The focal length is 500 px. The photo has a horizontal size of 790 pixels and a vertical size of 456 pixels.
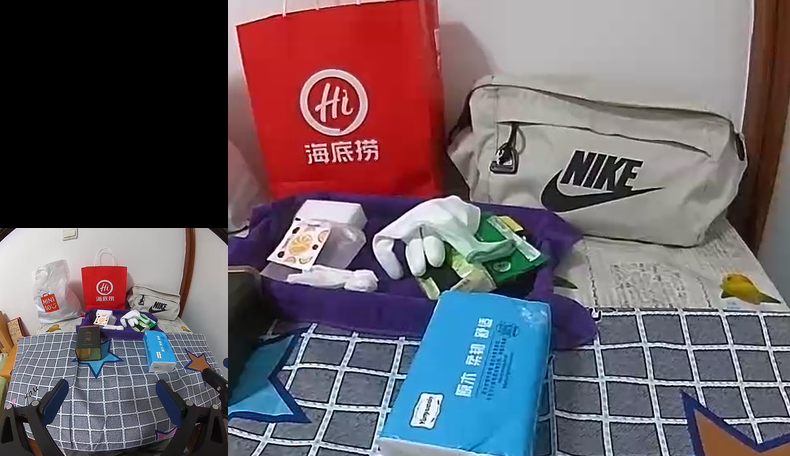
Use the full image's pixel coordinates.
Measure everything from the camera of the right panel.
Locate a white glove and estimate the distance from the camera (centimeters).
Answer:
[427, 231], 47.3 centimeters

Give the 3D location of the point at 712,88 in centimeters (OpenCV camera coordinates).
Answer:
(32.1, -22.8, 72.4)

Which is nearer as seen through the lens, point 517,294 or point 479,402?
point 479,402

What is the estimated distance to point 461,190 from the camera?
681 millimetres

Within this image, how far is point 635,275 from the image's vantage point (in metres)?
0.532

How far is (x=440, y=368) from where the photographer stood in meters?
0.313

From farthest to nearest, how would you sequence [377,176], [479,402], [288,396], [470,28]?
[470,28]
[377,176]
[288,396]
[479,402]

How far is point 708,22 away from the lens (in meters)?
0.676

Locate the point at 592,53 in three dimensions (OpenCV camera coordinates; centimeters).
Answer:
(12.5, -25.4, 69.2)

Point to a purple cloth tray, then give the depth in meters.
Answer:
[333,308], 0.421 meters

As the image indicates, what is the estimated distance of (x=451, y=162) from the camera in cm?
66.7

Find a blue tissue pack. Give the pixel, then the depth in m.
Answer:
(474,395), 0.290 m

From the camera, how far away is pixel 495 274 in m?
0.457

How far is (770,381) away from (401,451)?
322 mm

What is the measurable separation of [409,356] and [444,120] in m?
0.347

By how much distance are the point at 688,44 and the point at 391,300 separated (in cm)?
58.0

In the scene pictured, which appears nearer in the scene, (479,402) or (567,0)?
(479,402)

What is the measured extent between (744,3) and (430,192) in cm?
56.5

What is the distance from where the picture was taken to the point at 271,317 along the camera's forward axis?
431 millimetres

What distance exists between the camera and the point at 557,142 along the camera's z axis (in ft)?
1.899
